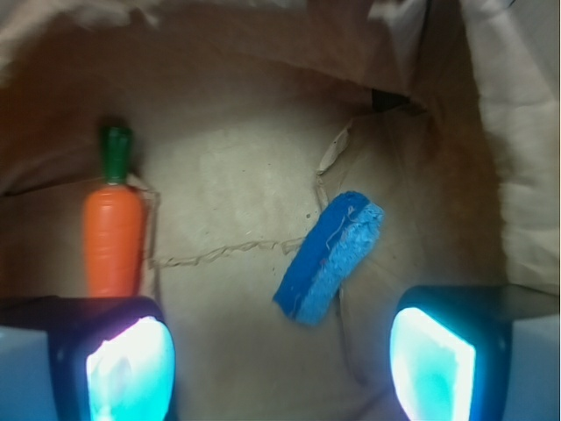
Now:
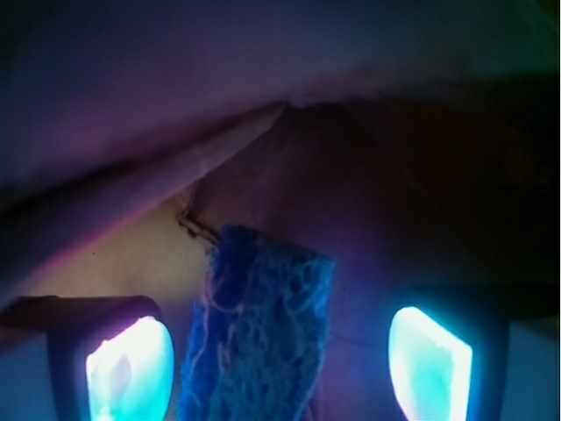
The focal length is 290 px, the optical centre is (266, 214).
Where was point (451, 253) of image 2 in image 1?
[412, 235]
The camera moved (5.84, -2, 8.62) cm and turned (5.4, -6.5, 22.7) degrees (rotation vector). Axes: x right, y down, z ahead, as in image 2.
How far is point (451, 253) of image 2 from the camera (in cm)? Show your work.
In image 1: (412, 235)
Lens distortion: too large to triangulate
Depth ~ 6.9 cm
